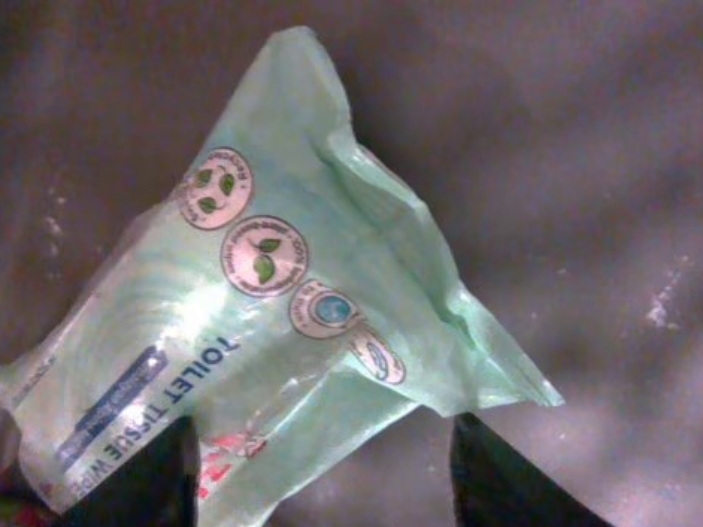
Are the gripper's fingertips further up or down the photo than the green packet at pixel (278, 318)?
Down.

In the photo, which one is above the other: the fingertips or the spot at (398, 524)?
The fingertips.

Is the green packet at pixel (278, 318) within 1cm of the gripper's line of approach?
No.

